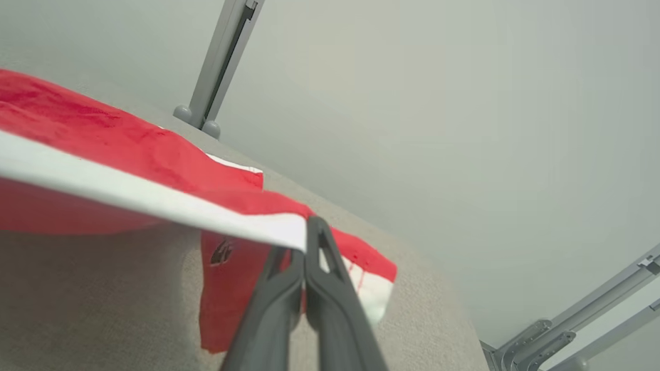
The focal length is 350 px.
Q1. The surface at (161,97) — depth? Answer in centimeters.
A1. 74.8 cm.

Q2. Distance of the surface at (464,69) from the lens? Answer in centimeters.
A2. 68.3 cm.

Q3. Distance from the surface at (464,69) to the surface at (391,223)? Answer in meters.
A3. 0.370 m.

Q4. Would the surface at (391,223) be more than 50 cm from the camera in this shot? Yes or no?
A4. Yes.

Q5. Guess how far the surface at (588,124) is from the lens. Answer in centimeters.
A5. 70.9 cm.

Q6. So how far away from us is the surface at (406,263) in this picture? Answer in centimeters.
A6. 47.8 cm.

